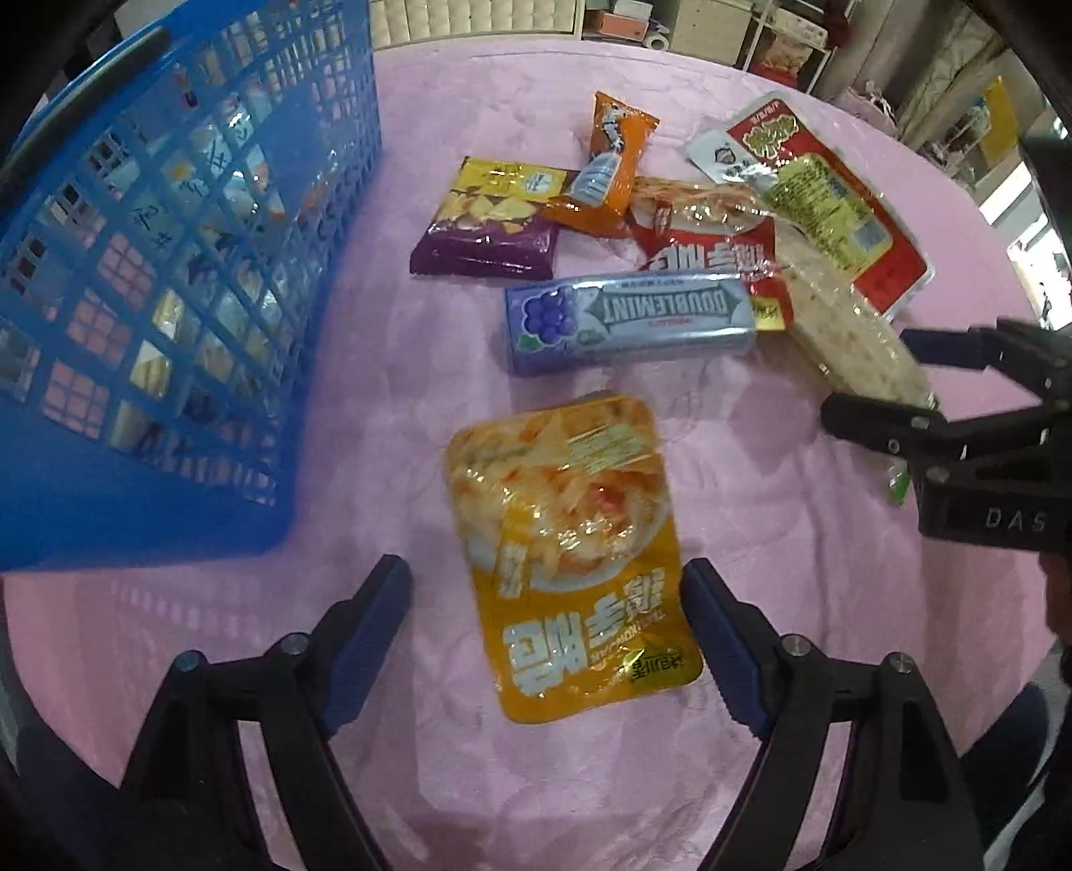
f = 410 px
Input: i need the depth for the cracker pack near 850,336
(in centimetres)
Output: 12.7
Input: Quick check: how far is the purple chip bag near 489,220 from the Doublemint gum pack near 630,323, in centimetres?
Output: 7.0
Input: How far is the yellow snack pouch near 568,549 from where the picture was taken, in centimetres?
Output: 10.8
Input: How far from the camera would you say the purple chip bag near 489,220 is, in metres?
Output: 0.134
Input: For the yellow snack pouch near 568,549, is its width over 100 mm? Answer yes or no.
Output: No.
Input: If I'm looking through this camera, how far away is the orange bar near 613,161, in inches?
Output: 5.3
